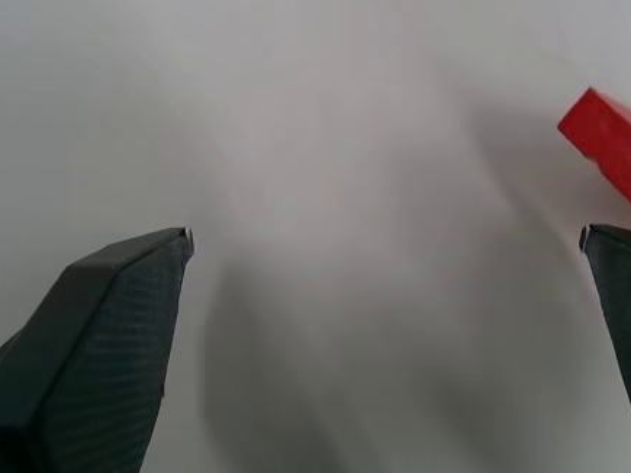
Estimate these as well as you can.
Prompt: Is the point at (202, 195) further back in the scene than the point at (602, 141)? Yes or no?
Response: Yes.

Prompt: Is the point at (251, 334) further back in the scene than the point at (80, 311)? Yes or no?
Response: Yes.

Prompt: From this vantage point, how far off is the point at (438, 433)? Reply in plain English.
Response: The range from the camera to the point at (438, 433) is 3.9 inches.

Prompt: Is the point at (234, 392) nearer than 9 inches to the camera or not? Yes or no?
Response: Yes.

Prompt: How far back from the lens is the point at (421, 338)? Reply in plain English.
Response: The camera sees the point at (421, 338) at a depth of 4.1 inches.

